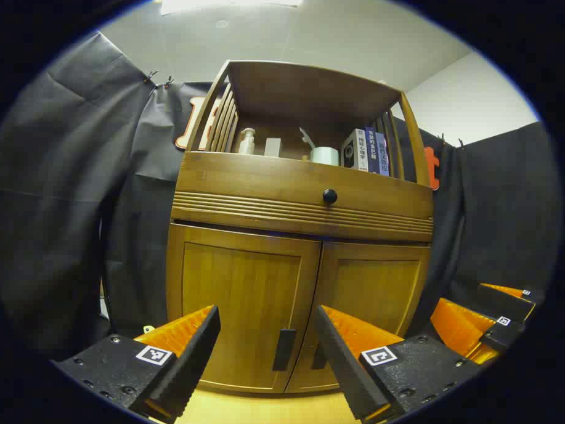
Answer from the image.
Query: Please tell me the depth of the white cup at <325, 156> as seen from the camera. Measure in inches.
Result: 18.5 inches, roughly.
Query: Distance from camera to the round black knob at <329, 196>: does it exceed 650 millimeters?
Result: No.
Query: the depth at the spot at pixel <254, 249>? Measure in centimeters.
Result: Roughly 31.4 centimeters.
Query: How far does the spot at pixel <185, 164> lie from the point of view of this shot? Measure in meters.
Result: I'd estimate 0.316 meters.
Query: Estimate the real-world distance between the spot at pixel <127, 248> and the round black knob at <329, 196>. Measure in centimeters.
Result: Approximately 70.4 centimeters.
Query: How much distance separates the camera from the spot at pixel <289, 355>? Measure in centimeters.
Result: 27.1 centimeters.
